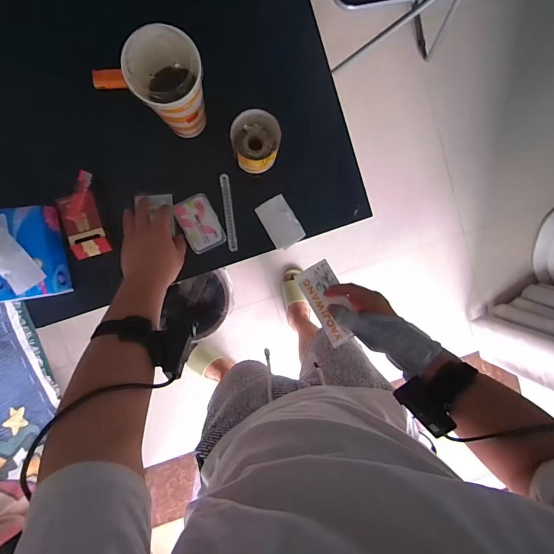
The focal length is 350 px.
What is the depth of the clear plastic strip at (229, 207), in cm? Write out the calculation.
Edge pixels: (223, 173), (233, 252)
Actual size ≈ 13.3 cm
Size in pixels = √((233 - 223)² + (252 - 173)²) = 80 px
Depth = focal length × actual size / size in pixels = 350 × 13.3 / 80 = 58.2 cm
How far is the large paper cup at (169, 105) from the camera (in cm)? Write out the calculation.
Edge pixels: (177, 27), (178, 135)
Actual size ≈ 14.3 cm
Size in pixels = √((178 - 177)² + (135 - 27)²) = 108 px
Depth = focal length × actual size / size in pixels = 350 × 14.3 / 108 = 46.3 cm
